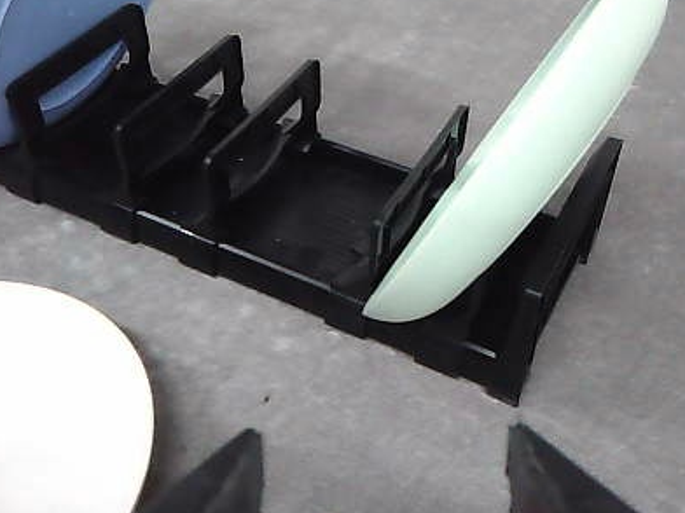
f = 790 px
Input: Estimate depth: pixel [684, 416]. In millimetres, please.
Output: 363mm.
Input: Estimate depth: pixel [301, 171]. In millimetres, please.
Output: 479mm.
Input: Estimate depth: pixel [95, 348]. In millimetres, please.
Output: 380mm.
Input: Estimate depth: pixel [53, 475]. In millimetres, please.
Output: 350mm.
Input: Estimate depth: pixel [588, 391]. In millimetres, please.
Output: 373mm.
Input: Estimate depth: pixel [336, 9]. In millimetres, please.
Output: 624mm.
